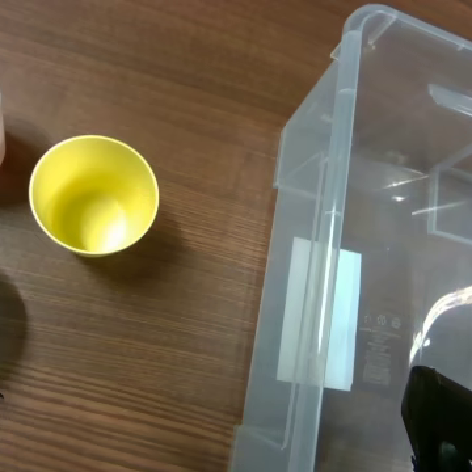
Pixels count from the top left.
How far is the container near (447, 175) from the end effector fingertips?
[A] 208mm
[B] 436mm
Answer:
B
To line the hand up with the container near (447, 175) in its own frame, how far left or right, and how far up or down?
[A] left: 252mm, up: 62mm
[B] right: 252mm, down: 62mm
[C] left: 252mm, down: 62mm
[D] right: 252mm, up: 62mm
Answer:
B
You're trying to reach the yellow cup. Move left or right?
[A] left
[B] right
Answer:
A
